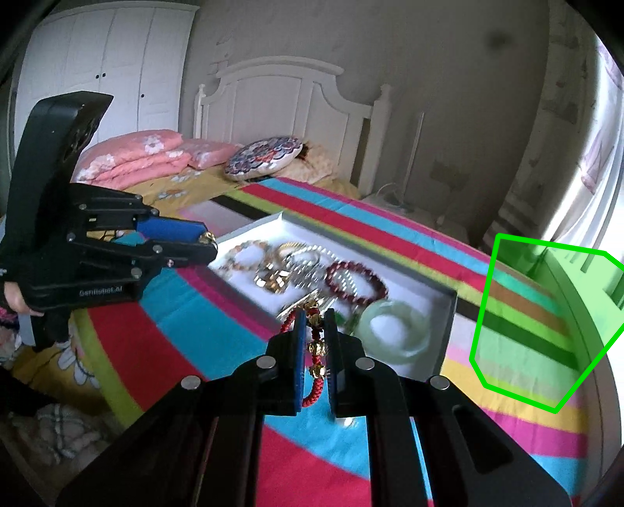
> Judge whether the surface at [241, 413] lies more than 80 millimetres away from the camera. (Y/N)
N.
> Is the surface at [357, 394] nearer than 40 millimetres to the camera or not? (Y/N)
N.
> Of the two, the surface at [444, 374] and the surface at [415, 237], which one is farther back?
The surface at [415, 237].
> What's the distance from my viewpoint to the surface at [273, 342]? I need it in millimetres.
Roughly 95 millimetres.
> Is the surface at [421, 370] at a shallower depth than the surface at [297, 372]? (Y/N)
N.
